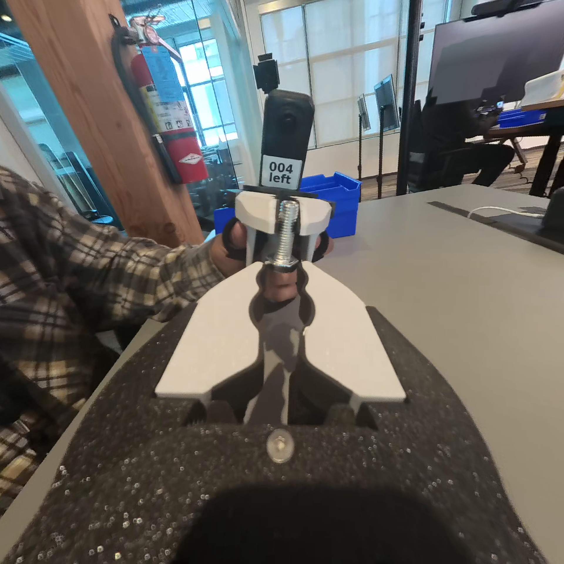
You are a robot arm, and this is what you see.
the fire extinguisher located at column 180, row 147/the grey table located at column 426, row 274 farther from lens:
fire extinguisher
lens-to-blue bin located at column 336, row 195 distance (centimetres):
43.9
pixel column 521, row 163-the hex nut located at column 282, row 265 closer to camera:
hex nut located at column 282, row 265
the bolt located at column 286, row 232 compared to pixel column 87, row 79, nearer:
bolt located at column 286, row 232
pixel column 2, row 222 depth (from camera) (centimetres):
28.5
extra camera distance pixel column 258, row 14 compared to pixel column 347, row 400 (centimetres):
350.1
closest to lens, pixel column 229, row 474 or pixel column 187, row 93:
pixel column 229, row 474
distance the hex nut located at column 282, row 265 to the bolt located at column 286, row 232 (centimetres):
1.8
